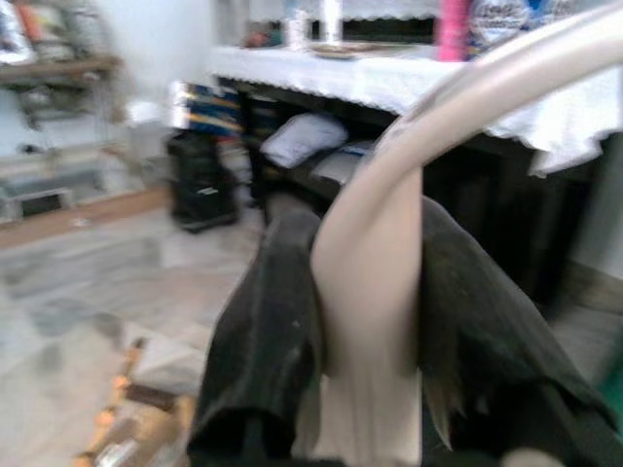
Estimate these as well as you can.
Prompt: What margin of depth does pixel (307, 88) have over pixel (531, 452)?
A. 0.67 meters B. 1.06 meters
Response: B

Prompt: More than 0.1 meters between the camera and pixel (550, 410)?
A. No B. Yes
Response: A

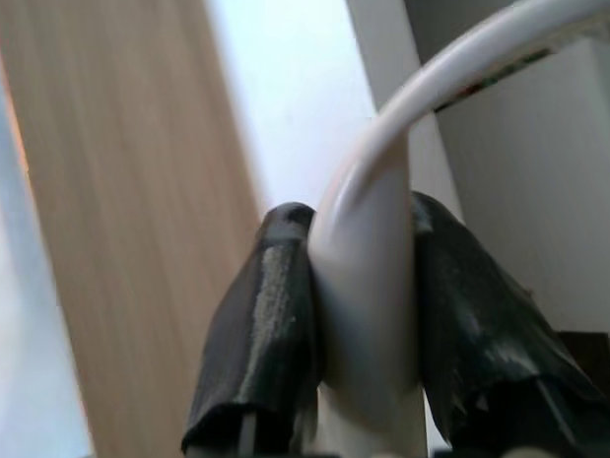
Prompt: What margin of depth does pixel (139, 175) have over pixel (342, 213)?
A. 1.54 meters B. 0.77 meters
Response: B

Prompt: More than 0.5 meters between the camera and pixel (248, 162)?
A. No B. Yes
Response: B

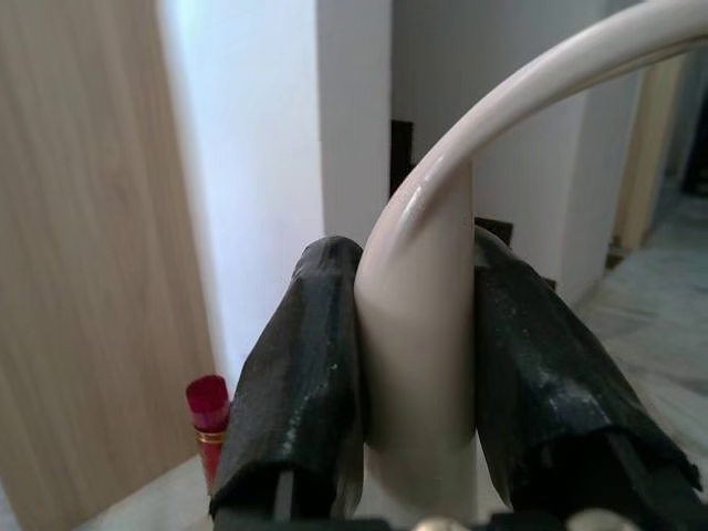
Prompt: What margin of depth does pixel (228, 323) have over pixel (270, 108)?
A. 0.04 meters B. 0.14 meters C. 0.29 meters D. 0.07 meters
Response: C

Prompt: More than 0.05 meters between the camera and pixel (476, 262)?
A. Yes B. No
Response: A

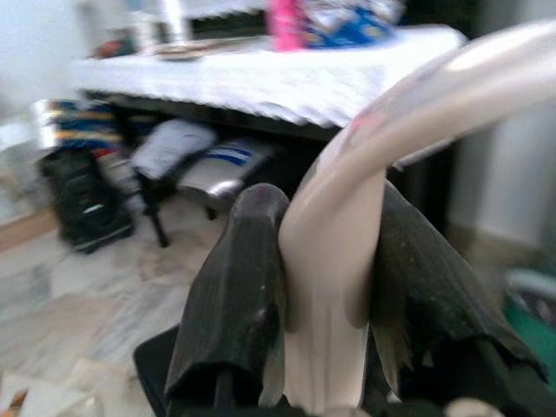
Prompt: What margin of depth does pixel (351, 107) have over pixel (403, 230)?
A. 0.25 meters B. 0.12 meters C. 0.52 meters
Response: C

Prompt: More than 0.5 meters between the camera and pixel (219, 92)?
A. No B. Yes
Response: B

